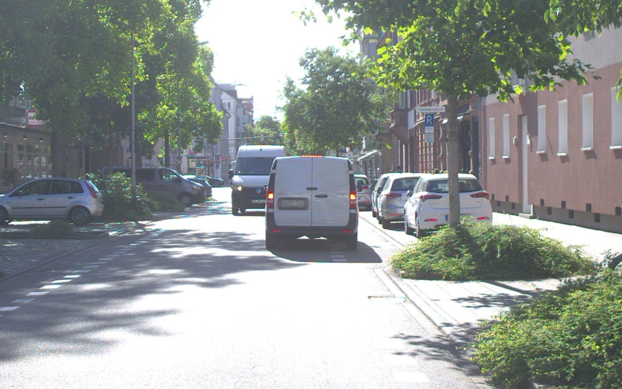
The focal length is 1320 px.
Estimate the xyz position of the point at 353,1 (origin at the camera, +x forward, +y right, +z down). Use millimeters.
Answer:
(18086, 588, -2630)

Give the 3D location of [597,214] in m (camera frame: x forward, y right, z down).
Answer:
(32.65, 7.08, 0.49)

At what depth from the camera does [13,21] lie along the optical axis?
30.3 meters

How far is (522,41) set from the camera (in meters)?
19.0

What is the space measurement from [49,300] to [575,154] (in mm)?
20718

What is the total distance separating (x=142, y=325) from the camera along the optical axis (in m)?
13.7

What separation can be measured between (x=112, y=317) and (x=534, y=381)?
6.52 m

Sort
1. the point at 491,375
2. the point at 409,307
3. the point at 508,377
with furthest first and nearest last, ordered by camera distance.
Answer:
the point at 409,307 > the point at 491,375 > the point at 508,377

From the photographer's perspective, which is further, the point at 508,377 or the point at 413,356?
the point at 413,356

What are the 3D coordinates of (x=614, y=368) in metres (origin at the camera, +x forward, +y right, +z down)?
(8.97, 2.06, 1.17)

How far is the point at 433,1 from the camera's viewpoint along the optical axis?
18.1 meters

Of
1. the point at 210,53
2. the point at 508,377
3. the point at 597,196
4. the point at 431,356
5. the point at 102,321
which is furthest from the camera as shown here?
the point at 210,53

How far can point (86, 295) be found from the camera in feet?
57.7

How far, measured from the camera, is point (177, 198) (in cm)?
5594

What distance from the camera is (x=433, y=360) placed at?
36.9ft

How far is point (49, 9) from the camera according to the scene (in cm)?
3030

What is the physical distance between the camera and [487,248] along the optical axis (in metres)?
19.6

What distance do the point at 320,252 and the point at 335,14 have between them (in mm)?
8915

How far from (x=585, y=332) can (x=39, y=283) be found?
11.9 m

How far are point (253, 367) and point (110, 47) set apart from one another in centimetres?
2992

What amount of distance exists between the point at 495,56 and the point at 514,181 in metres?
24.1

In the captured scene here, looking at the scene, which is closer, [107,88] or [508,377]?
[508,377]

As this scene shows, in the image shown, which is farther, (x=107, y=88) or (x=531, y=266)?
(x=107, y=88)
